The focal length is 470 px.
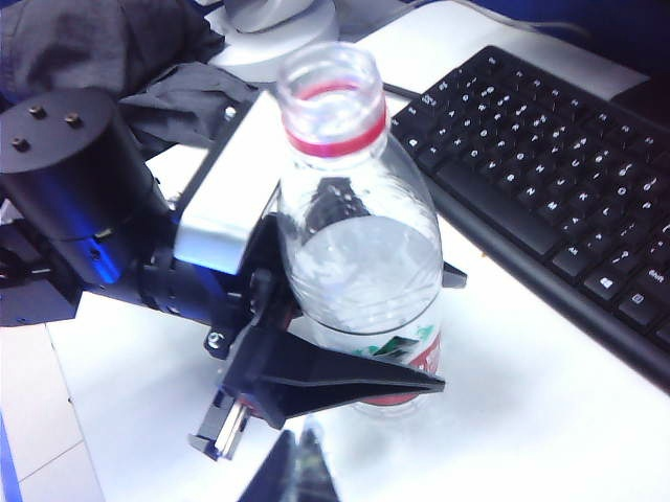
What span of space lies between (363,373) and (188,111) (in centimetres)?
35.6

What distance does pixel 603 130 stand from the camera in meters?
0.356

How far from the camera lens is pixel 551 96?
1.275 ft

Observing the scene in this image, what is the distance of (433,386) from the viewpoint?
0.744 ft

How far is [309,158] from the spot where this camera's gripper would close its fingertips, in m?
0.082

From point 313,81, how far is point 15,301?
0.201 metres

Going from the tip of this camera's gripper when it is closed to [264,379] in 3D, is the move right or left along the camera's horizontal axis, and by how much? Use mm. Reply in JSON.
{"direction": "left", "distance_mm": 22}

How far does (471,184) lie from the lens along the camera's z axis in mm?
366

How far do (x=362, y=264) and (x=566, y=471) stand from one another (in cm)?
19.0

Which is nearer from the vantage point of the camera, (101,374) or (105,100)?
(105,100)

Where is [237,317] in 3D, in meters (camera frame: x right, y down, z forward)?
(-0.047, 0.031, 0.214)

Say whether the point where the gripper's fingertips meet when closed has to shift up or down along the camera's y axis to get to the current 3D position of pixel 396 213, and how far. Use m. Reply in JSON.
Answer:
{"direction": "up", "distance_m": 0.049}

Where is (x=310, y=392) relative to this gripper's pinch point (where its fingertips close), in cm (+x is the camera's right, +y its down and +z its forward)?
(-0.5, 2.6, 11.4)

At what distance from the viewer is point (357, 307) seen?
179mm

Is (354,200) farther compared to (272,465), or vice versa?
(354,200)

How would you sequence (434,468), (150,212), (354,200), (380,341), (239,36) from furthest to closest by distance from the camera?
(239,36)
(434,468)
(150,212)
(380,341)
(354,200)

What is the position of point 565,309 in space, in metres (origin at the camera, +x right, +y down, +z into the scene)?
(0.145, 0.039, 0.309)

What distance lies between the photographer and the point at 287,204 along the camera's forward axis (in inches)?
6.45

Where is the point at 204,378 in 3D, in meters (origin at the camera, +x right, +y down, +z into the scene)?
(-0.098, 0.092, 0.342)

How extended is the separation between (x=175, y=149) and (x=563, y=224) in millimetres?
377

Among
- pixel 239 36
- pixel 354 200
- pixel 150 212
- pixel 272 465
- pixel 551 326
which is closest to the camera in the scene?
pixel 272 465

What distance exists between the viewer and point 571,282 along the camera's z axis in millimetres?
309

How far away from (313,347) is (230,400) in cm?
4.1

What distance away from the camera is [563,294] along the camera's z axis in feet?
1.014

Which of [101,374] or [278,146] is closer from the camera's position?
[278,146]

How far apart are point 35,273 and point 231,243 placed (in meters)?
0.135

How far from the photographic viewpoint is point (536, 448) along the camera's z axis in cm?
27.2
